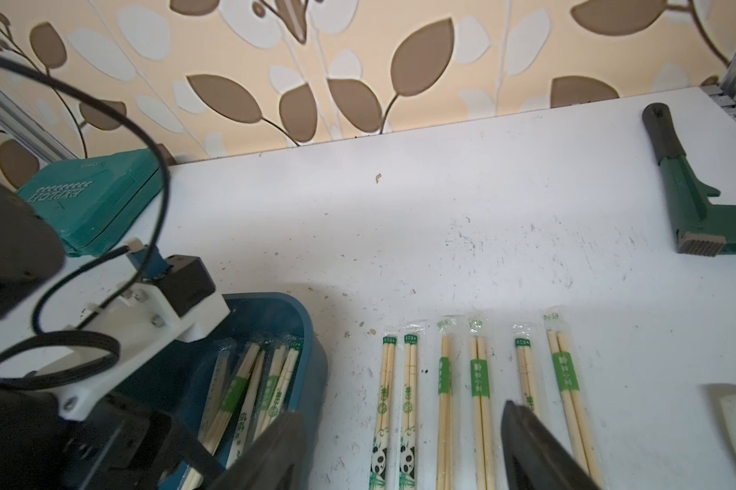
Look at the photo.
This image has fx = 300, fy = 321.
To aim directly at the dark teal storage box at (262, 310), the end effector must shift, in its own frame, down.
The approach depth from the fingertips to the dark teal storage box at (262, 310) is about 0.15 m.
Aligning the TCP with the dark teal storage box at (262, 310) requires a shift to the left.
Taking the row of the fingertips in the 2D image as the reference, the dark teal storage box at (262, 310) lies above it.
